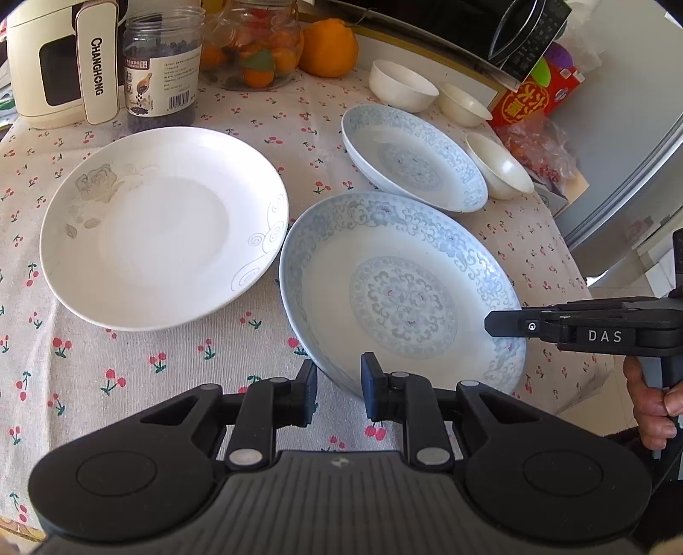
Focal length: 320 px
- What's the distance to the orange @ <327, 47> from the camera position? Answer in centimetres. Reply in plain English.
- The range from the camera to the orange @ <327, 47> is 33.9 cm.
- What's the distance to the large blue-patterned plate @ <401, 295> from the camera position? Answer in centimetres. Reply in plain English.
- The range from the camera to the large blue-patterned plate @ <401, 295> is 21.5 cm.
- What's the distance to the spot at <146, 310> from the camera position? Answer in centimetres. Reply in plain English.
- The range from the camera to the spot at <146, 310> is 15.5 cm.
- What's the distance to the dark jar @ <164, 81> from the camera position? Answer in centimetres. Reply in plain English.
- The range from the camera to the dark jar @ <164, 81> is 18.8 cm.
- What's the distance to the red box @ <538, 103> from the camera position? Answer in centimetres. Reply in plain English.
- The range from the camera to the red box @ <538, 103> is 65.5 cm.
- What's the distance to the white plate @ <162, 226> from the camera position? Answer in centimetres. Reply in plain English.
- The range from the camera to the white plate @ <162, 226> is 19.0 cm.
